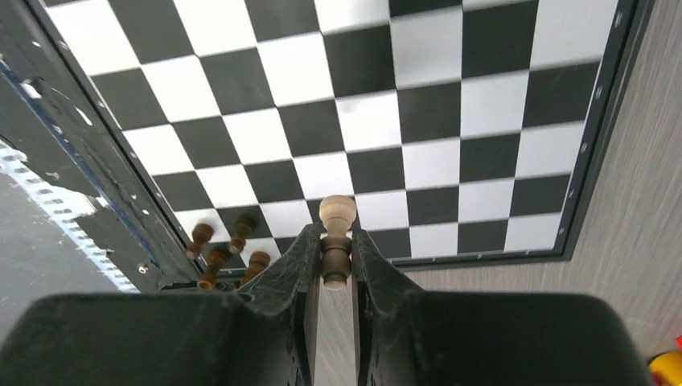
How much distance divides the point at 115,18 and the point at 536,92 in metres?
0.232

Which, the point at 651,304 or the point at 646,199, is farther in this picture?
the point at 651,304

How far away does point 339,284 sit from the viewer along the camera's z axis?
137 millimetres

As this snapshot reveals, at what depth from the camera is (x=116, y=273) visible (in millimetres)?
347

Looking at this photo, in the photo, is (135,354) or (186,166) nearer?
(135,354)

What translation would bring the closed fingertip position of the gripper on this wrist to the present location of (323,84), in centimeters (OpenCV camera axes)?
(-0.8, -7.9, 4.7)

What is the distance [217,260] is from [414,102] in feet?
0.663

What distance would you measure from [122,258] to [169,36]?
238mm

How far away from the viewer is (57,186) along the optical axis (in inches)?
11.09

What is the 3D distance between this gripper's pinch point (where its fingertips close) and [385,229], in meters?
0.120

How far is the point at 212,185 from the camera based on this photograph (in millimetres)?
248

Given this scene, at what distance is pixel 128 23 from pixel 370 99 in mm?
136

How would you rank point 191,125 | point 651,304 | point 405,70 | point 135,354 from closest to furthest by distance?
1. point 135,354
2. point 405,70
3. point 191,125
4. point 651,304

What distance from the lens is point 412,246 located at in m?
0.273

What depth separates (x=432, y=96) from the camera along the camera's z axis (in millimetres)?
198

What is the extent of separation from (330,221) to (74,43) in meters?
0.177

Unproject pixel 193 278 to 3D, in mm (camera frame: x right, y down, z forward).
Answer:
(-146, 82, 337)

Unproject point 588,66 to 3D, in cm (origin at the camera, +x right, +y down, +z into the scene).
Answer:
(13.0, -6.8, 18.2)

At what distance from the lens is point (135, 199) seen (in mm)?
289

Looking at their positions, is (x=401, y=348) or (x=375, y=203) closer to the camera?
(x=401, y=348)

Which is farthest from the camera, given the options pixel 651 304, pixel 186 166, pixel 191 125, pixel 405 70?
pixel 651 304

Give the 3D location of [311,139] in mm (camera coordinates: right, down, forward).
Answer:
(-20, -34, 219)

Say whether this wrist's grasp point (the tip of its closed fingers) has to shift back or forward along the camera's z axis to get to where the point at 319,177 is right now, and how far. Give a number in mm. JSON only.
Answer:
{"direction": "forward", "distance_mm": 88}

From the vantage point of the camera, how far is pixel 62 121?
0.247m

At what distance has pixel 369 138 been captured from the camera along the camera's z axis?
217 millimetres

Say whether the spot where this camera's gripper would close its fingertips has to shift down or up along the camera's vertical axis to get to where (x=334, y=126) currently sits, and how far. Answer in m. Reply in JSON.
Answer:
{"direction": "up", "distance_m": 0.058}

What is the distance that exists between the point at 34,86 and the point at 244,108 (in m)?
0.151
